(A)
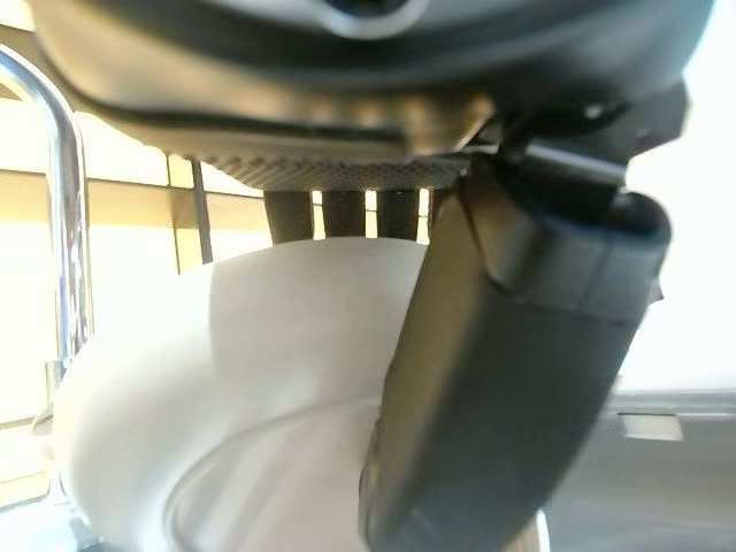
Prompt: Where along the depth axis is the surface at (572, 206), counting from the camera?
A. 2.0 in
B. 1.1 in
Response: A

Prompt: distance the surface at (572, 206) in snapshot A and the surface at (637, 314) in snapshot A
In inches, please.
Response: 0.7 in

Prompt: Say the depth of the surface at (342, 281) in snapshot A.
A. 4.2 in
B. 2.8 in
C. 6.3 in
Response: A

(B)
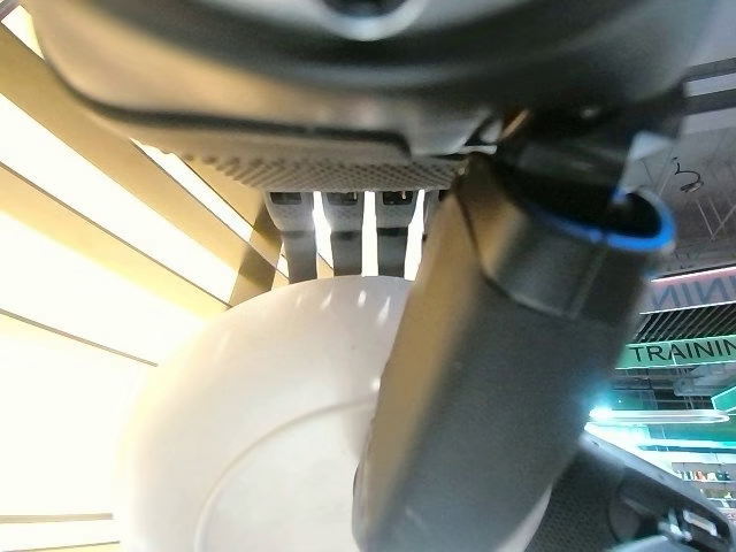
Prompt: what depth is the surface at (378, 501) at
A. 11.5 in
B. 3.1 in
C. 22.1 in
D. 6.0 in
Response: B

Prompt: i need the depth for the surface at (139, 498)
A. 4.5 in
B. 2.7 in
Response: A

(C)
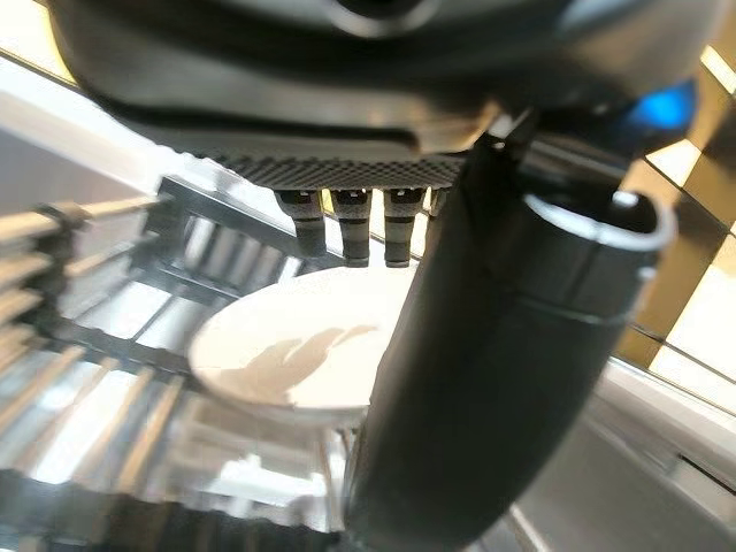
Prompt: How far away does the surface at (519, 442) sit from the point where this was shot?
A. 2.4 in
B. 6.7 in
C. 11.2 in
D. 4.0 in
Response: A

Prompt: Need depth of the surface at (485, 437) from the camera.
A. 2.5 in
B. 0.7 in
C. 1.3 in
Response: A

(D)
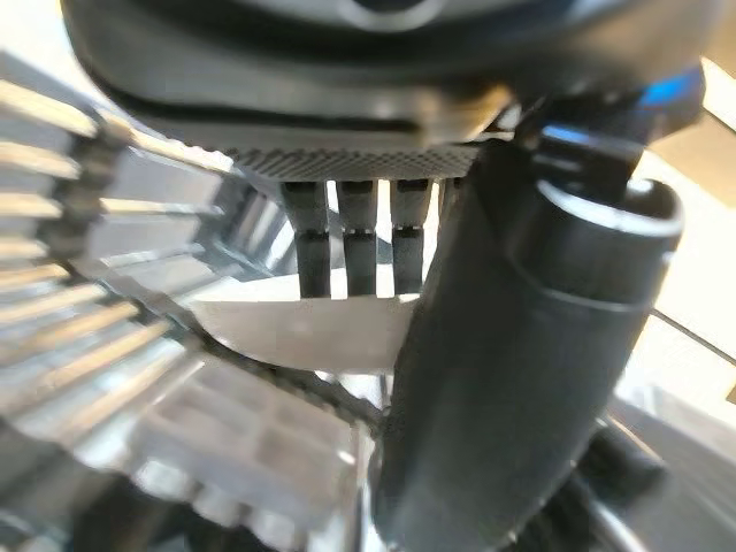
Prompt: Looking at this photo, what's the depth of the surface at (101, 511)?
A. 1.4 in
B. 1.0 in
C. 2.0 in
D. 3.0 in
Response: D

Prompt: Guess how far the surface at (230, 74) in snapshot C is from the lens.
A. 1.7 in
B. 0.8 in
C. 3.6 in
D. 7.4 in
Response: A

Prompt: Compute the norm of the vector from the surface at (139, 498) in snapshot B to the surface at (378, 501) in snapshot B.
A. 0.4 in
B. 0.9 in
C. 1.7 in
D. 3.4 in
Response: D

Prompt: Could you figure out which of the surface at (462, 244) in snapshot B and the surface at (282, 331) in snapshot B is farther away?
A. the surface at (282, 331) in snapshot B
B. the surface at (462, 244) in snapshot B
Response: A

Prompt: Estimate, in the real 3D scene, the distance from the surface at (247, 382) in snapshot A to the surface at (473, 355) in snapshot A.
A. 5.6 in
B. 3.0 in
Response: B

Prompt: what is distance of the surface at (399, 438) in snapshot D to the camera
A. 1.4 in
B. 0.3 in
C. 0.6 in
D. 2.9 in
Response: D

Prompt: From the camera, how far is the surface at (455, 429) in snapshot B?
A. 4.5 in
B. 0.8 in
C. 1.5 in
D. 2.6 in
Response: D

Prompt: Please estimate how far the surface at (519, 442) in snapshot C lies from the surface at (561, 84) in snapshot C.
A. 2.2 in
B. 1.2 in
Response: A

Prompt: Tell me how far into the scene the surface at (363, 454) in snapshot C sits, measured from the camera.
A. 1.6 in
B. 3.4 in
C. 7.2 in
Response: B

